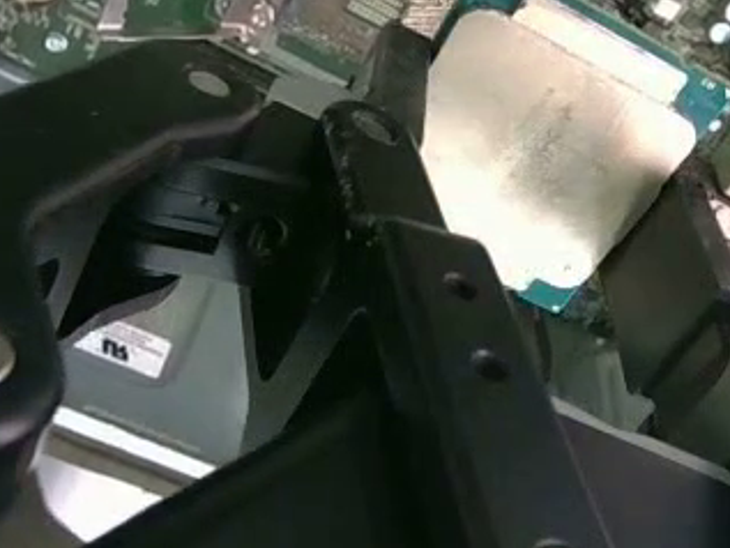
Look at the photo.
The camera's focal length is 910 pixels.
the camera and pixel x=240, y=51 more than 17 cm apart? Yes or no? yes
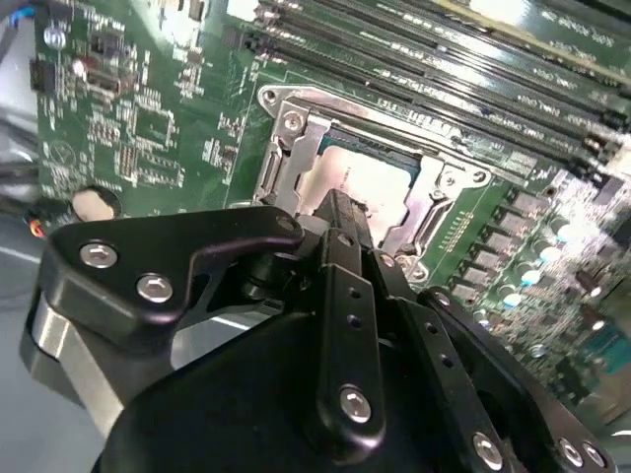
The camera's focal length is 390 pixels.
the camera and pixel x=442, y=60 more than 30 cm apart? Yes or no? no
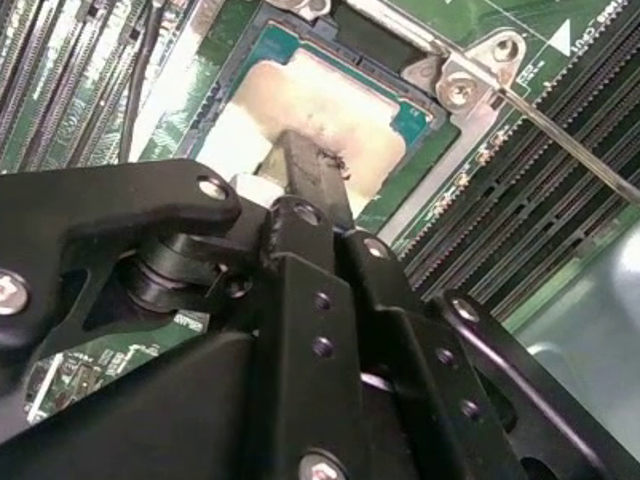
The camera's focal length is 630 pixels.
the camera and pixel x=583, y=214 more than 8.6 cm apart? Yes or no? yes
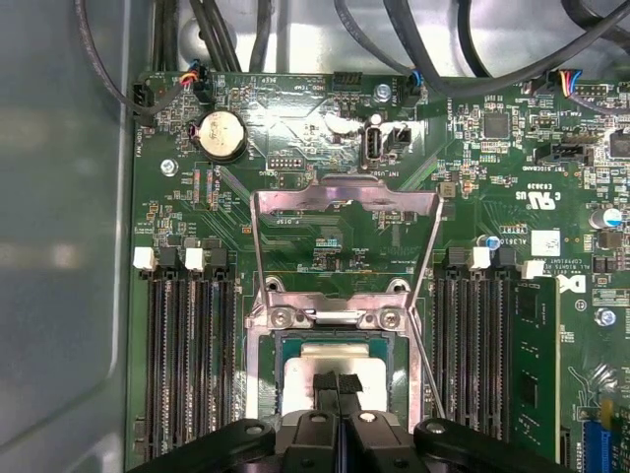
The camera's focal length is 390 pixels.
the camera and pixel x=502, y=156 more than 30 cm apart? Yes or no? no
